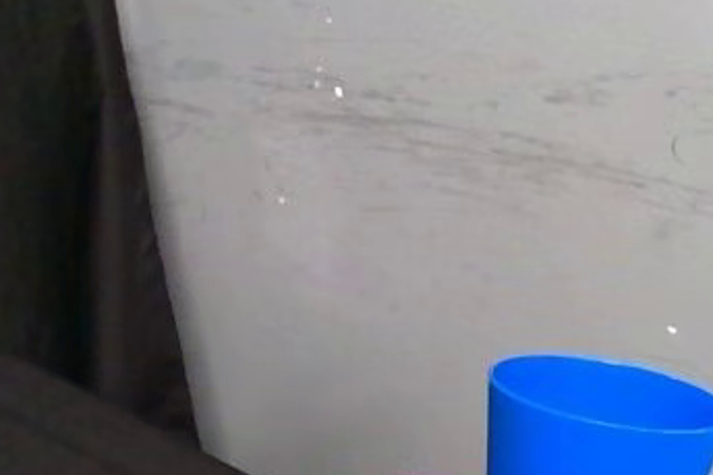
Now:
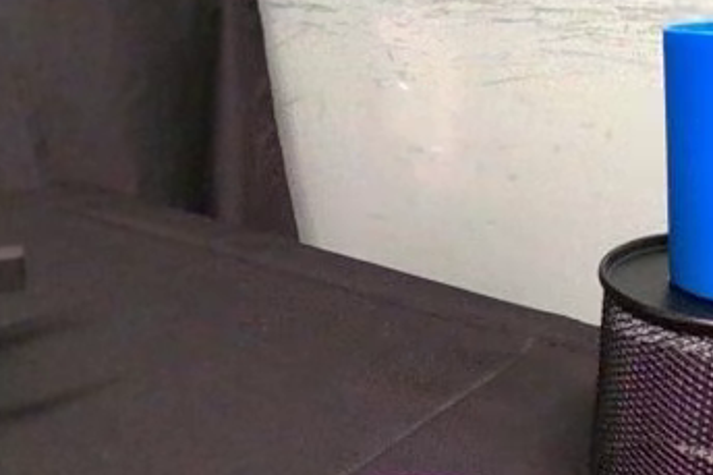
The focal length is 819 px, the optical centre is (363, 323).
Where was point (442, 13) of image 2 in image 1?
[318, 132]
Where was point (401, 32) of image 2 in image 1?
[278, 146]
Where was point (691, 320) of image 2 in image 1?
out of view
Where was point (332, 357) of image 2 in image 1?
out of view
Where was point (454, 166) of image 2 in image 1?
[337, 289]
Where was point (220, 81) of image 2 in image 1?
[92, 186]
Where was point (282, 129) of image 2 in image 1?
[165, 229]
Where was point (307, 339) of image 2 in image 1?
out of view
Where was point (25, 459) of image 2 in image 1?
out of view
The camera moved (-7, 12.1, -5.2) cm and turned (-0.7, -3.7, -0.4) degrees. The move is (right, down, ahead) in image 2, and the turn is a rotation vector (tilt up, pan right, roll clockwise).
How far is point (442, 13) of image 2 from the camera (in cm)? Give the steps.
Match in image 1: (318, 132)
Lens distortion: small
Corrected for the turn = (318, 132) rotated by (0.7, 3.7, 0.4) degrees = (372, 122)
Shift in y = 122 - 13 = 109 px
Pixels from centre = 122 - 323 = -201 px
Depth = (focal length * move down - pixels from centre * move ahead) / shift = (819 * 12.1 - (-201) * (-5.2)) / 109 = (9909.9 - 1045.2) / 109 = 8864.7 / 109 = 81.3 cm
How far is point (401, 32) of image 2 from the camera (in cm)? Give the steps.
Match in image 1: (278, 146)
Lens distortion: small
Corrected for the turn = (278, 146) rotated by (0.7, 3.7, 0.4) degrees = (332, 136)
Shift in y = 136 - 32 = 104 px
Pixels from centre = 136 - 323 = -187 px
Depth = (focal length * move down - pixels from centre * move ahead) / shift = (819 * 12.1 - (-187) * (-5.2)) / 104 = (9909.9 - 972.4) / 104 = 8937.5 / 104 = 85.9 cm
